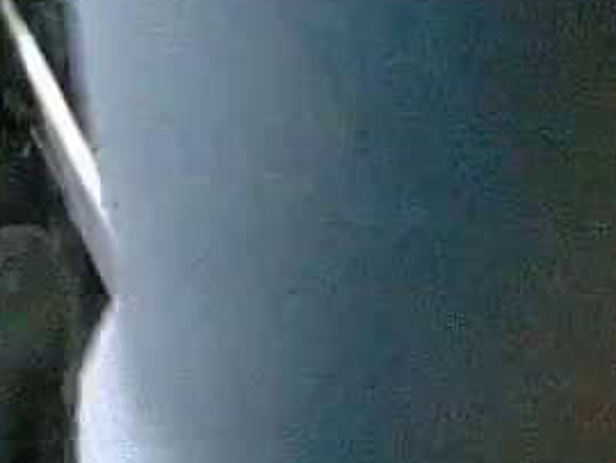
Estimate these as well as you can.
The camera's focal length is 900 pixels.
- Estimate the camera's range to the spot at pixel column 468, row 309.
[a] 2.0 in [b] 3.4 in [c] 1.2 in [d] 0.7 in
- a
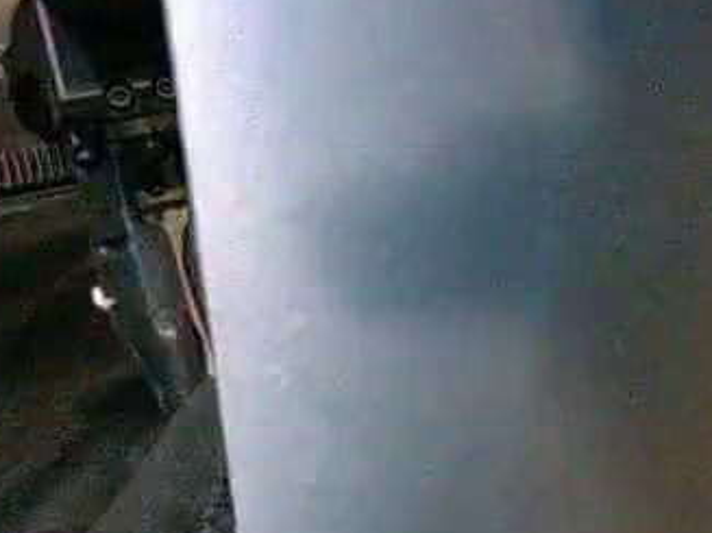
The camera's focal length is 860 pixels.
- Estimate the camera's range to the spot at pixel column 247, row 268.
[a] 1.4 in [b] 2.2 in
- b
